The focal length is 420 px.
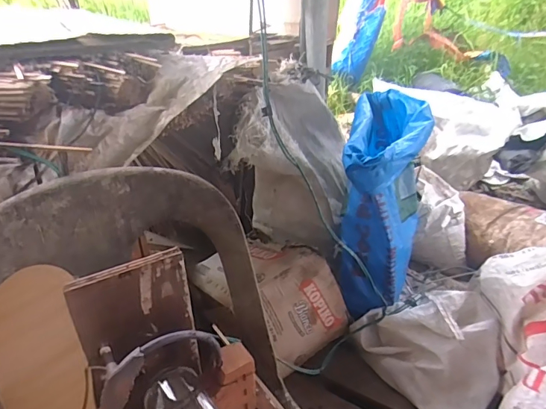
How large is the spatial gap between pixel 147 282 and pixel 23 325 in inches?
16.84

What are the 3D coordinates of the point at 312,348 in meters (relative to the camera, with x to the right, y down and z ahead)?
(0.097, 0.357, 1.042)

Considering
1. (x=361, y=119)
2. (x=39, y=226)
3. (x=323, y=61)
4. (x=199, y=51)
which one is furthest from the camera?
(x=323, y=61)

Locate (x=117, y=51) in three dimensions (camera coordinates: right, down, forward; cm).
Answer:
(-27.5, -27.1, 74.5)

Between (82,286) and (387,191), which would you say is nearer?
(82,286)

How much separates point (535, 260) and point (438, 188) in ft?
1.960

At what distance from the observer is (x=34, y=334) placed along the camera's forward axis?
2.653ft

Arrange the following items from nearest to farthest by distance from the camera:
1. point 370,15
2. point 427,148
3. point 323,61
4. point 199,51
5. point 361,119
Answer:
point 199,51
point 361,119
point 323,61
point 427,148
point 370,15

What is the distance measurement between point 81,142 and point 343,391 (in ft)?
2.652

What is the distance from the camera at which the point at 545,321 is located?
0.920 m

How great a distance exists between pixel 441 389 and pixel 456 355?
0.085 meters

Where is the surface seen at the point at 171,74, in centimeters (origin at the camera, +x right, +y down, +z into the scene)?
(-19.1, -24.4, 78.8)

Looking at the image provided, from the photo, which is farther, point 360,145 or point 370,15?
point 370,15

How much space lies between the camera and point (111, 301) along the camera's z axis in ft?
1.701

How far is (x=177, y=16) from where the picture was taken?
1.313m

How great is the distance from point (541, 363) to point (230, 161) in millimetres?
834

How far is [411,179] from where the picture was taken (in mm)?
1135

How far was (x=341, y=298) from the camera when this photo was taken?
1.072m

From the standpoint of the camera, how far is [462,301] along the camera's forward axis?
3.280ft

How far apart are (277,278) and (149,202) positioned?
46.7cm

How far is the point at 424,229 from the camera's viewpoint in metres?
1.427

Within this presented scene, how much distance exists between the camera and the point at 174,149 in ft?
4.206

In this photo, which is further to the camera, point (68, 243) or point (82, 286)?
point (68, 243)
